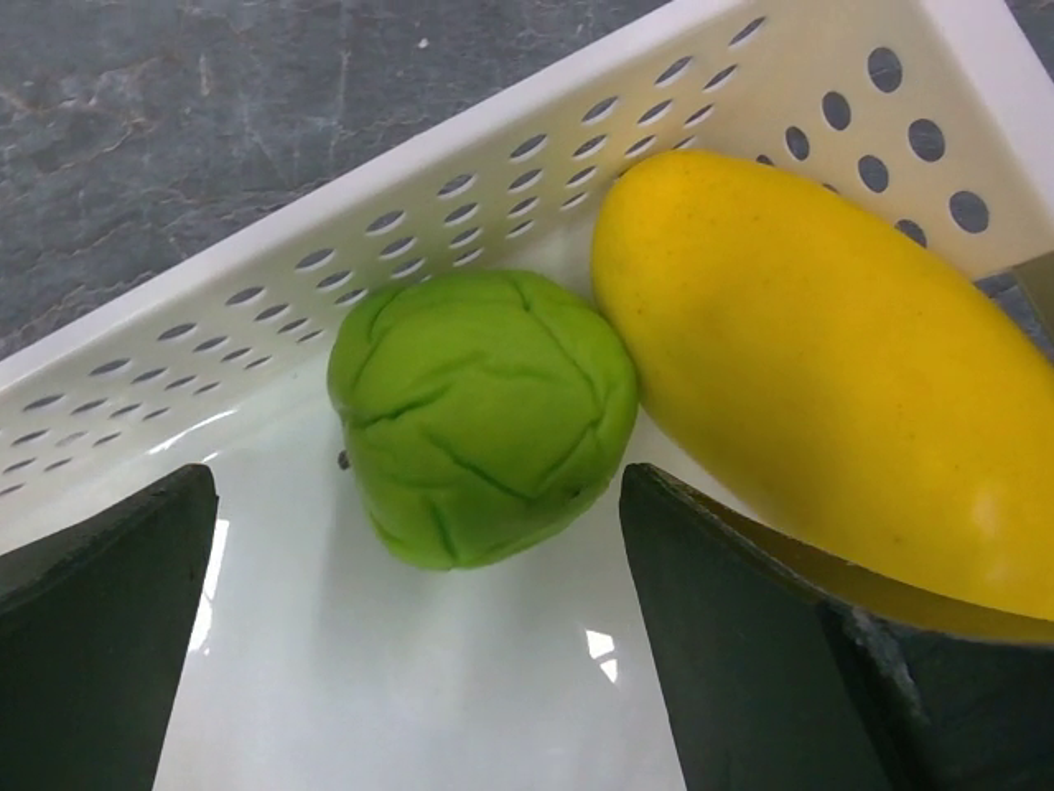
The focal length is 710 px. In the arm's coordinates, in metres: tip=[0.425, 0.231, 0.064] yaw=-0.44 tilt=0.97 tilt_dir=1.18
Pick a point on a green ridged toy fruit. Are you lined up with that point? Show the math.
Green ridged toy fruit: at (478, 414)
Spot straight below the gripper: (417, 477)
Offset right in the picture ≈ 0.013 m
Offset up in the picture ≈ 0.013 m
Picture right, in the arm's axes = (cos(yaw), sin(yaw)) = (cos(-0.44), sin(-0.44)) = (0.905, -0.426)
Picture up, in the arm's axes = (-sin(yaw), cos(yaw)) = (0.426, 0.905)
Move = offset right × picture right + offset up × picture up = 0.013 × (0.905, -0.426) + 0.013 × (0.426, 0.905) = (0.017, 0.006) m
Goal = tip + move = (0.425, 0.231) + (0.017, 0.006) = (0.442, 0.237) m
Distance to move = √(0.017² + 0.006²) = 0.018 m
Lined up (within 0.02 m)? 0.018 < 0.02, so yes
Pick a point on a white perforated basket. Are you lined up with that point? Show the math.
White perforated basket: at (226, 353)
Spot straight below the gripper: (417, 477)
Offset right in the picture ≈ -0.044 m
Offset up in the picture ≈ 0.028 m
Picture right, in the arm's axes = (cos(yaw), sin(yaw)) = (cos(-0.44), sin(-0.44)) = (0.905, -0.426)
Picture up, in the arm's axes = (-sin(yaw), cos(yaw)) = (0.426, 0.905)
Move = offset right × picture right + offset up × picture up = -0.044 × (0.905, -0.426) + 0.028 × (0.426, 0.905) = (-0.028, 0.044) m
Goal = tip + move = (0.425, 0.231) + (-0.028, 0.044) = (0.397, 0.275) m
Distance to move = √((-0.028)² + 0.044²) = 0.052 m
Lined up (within 0.02 m)? 0.052 ≥ 0.02, so no
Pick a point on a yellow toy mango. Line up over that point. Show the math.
Yellow toy mango: at (850, 379)
Spot straight below the gripper: (417, 477)
Offset right in the picture ≈ 0.075 m
Offset up in the picture ≈ 0.017 m
Picture right, in the arm's axes = (cos(yaw), sin(yaw)) = (cos(-0.44), sin(-0.44)) = (0.905, -0.426)
Picture up, in the arm's axes = (-sin(yaw), cos(yaw)) = (0.426, 0.905)
Move = offset right × picture right + offset up × picture up = 0.075 × (0.905, -0.426) + 0.017 × (0.426, 0.905) = (0.075, -0.017) m
Goal = tip + move = (0.425, 0.231) + (0.075, -0.017) = (0.500, 0.214) m
Distance to move = √(0.075² + (-0.017)²) = 0.077 m
Lined up before the move (within 0.02 m)? 0.077 ≥ 0.02, so no
